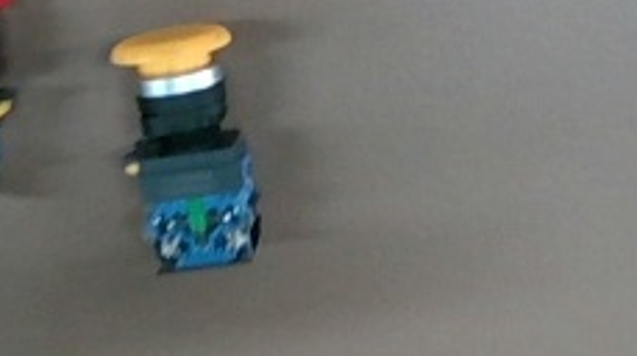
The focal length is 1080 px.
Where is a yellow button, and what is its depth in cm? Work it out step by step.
Pixel: (184, 151)
Endpoints: (164, 29), (208, 264)
Span in the image = √((208 − 164)² + (264 − 29)²) = 239 px
Physical span ≈ 7.9 cm
Depth = focal length × physical span ÷ span in the image = 1080 × 7.9 ÷ 239 = 35.7 cm
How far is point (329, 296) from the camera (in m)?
0.39
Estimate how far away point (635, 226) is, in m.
0.39
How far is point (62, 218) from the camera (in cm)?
38.3
